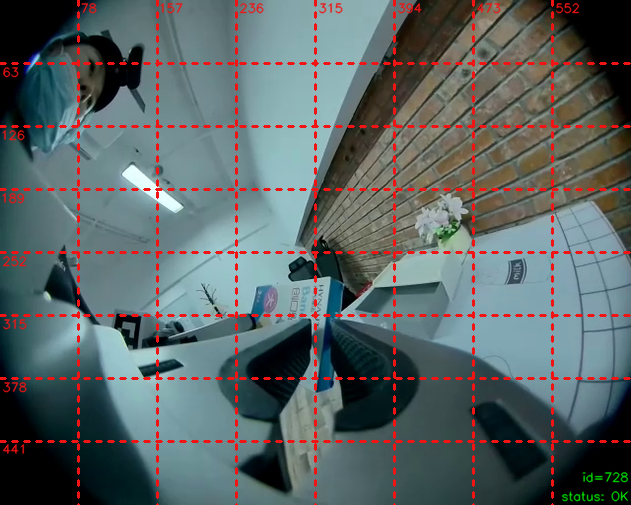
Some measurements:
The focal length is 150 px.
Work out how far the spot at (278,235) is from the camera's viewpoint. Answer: It's 3.08 metres away.
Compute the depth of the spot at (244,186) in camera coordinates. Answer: Its depth is about 3.08 metres.
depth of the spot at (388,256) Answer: Close to 0.92 metres.
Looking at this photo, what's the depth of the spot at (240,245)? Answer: Close to 2.91 metres.
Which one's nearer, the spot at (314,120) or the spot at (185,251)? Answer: The spot at (314,120), it seems.
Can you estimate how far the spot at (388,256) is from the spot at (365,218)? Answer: It comes to 0.30 metres.
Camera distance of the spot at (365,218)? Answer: It's 0.93 metres away.
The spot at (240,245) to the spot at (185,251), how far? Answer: ~1.30 metres
